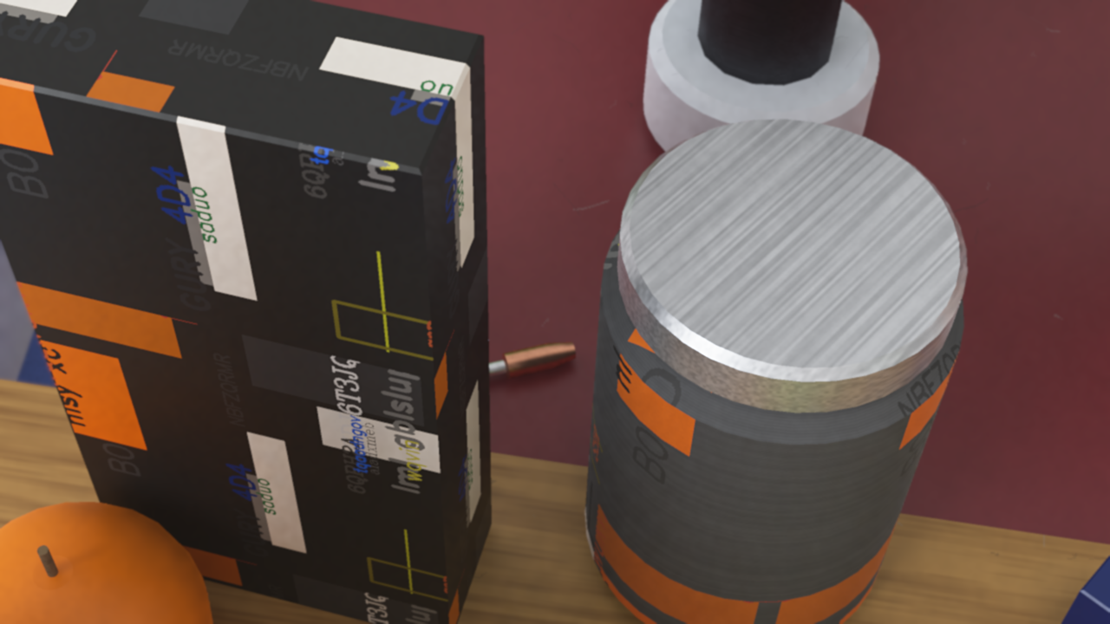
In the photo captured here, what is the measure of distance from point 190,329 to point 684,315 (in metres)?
0.10

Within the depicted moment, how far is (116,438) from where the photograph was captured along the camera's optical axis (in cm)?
38.4

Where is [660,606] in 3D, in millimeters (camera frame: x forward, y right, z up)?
(408, 27, -75)

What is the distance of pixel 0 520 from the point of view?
44.2 centimetres

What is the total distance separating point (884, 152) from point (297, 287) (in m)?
0.14

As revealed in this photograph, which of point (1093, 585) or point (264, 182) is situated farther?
point (1093, 585)

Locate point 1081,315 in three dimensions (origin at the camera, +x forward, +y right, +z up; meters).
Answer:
(0.496, 0.162, -0.001)

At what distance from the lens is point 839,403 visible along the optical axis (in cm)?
33.3

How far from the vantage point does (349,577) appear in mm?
407

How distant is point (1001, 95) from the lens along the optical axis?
1.823ft

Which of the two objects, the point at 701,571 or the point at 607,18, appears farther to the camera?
the point at 607,18

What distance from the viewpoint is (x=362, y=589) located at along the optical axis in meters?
0.41

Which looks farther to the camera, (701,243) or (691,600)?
(691,600)

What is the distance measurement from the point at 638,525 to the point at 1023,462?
13.6 cm

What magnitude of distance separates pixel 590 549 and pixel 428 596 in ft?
0.18

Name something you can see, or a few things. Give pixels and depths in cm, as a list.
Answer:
- plug (533, 359): 47.2 cm

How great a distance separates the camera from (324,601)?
42.1cm

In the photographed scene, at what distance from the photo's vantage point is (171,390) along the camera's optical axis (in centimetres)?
36.0
